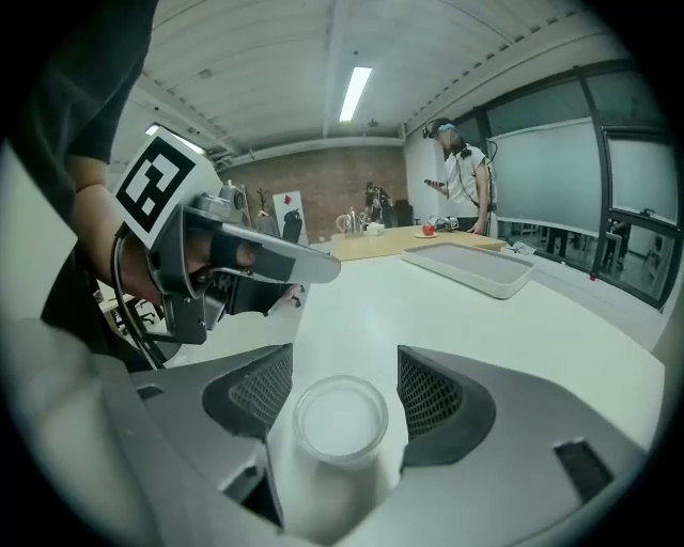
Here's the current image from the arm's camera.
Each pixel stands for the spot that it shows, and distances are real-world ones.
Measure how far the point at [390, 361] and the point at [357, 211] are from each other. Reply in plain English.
The distance is about 12.4 ft.
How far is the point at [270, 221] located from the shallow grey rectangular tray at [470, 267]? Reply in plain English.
Straight line: 10.5 ft.
